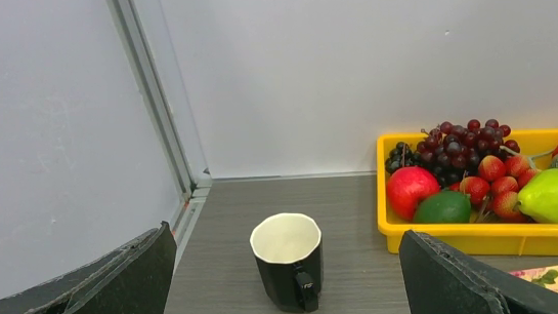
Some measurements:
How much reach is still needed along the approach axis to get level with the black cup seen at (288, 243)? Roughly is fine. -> 20 cm
